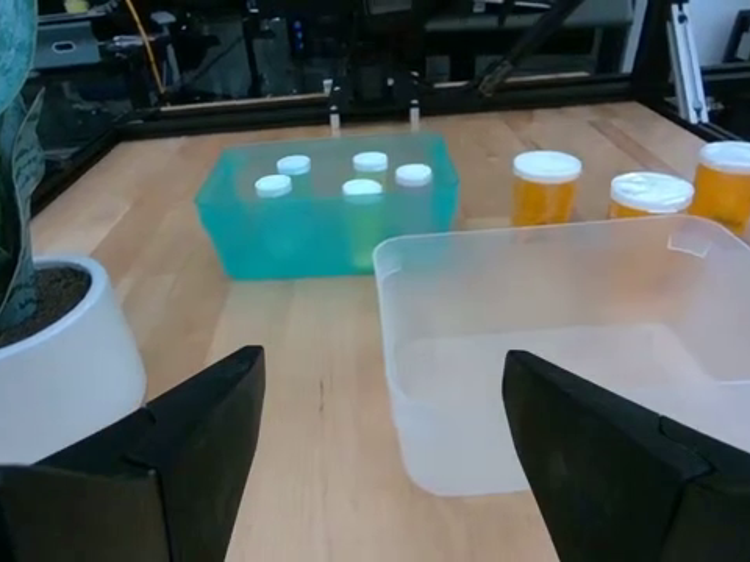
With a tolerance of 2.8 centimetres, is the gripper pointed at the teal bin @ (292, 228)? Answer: no
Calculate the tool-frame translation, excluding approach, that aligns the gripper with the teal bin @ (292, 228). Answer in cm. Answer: The gripper should go 4.6 centimetres left and 3.0 centimetres down.
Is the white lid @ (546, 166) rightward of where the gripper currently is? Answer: yes
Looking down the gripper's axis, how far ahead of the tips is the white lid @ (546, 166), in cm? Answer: The white lid @ (546, 166) is 27.4 centimetres ahead.
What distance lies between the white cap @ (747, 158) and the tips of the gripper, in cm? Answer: Looks like 37.2 centimetres.
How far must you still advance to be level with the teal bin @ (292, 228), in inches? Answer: Roughly 10.2 inches ahead of the tips.
